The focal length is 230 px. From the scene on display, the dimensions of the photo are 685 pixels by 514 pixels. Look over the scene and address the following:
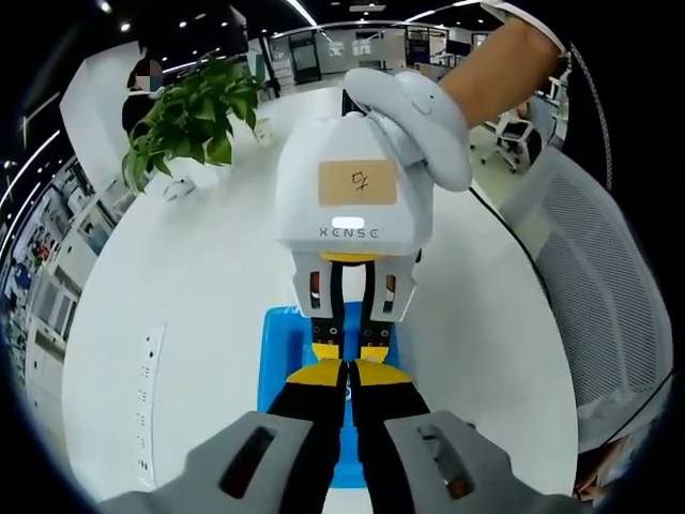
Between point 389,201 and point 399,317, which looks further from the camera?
point 399,317

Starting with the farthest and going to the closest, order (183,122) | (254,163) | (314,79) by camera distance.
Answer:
(314,79) > (254,163) > (183,122)

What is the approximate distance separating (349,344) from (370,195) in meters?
0.193

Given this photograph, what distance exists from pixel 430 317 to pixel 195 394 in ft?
1.004

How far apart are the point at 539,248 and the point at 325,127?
1.285 feet

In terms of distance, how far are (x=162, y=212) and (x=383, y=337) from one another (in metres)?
0.674

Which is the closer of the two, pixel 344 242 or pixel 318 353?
pixel 344 242

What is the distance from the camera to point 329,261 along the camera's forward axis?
14.7 centimetres

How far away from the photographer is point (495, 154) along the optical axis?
1.803m

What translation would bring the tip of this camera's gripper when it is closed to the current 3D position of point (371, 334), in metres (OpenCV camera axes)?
(0.014, -0.004, 0.040)

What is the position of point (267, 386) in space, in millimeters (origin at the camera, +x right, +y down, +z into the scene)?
(-71, 113, 168)

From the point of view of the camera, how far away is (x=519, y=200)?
0.296 m

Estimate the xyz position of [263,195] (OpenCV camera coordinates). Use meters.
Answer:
(-0.171, -0.128, 0.431)

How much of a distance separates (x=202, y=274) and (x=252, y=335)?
0.155m

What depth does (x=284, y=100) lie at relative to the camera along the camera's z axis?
1.149 m

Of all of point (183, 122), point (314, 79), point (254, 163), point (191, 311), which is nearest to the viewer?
point (191, 311)

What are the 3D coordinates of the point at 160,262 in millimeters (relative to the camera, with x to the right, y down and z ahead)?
(-389, 10, 352)

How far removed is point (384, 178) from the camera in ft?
0.227

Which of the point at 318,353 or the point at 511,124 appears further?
the point at 511,124

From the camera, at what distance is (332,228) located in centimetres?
7.3

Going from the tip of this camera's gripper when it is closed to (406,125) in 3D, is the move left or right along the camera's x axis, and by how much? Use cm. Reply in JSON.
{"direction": "right", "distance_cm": 1.7}

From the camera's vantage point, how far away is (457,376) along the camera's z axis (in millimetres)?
192

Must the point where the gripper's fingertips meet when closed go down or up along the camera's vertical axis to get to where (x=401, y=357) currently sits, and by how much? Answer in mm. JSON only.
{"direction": "down", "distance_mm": 45}

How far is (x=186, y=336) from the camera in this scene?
24.9 centimetres

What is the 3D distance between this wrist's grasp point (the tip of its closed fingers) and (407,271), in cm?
6.7

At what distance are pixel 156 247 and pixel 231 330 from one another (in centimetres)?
34.0

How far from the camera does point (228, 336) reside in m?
0.248
